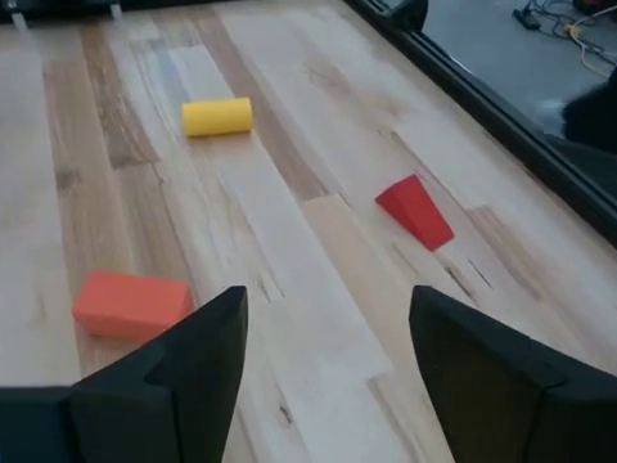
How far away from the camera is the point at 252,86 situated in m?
0.440

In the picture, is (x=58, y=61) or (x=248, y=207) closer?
(x=248, y=207)

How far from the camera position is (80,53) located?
44.9 centimetres

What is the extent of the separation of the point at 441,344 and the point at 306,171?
289 mm

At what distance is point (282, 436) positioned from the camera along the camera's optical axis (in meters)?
0.228

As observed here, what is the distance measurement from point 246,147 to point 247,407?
0.227 metres

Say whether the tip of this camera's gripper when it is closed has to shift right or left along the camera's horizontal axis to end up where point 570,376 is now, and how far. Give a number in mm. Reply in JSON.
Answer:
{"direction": "right", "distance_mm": 32}

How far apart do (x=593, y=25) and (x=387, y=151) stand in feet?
11.069

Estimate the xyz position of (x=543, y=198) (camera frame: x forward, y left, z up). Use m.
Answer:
(0.376, -0.207, 0.029)

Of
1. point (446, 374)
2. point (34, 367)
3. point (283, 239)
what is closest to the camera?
point (446, 374)

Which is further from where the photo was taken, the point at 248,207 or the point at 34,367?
the point at 248,207

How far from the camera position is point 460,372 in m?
0.082

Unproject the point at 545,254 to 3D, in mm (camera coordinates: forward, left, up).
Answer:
(335, -187, -18)

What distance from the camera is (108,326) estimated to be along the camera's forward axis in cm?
23.7

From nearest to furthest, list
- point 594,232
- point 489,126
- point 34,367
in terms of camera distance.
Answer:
point 34,367, point 594,232, point 489,126

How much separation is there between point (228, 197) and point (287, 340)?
0.131 meters

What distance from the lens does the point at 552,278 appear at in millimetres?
320

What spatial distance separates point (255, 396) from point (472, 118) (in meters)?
0.359

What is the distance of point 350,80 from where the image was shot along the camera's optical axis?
0.469 meters

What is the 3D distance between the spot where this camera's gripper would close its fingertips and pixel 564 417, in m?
0.061

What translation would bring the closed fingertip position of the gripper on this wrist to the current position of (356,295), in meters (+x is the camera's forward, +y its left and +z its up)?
(0.182, -0.027, -0.025)

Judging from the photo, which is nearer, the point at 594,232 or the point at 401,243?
the point at 401,243

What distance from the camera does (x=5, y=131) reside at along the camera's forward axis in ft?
1.172

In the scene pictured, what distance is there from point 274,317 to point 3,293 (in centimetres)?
17.7

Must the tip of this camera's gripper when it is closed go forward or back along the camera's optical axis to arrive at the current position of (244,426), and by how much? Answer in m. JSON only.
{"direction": "forward", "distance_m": 0.119}

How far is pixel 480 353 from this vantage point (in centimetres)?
7.5

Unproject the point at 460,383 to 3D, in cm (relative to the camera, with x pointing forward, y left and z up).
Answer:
(8.2, -3.0, -3.0)
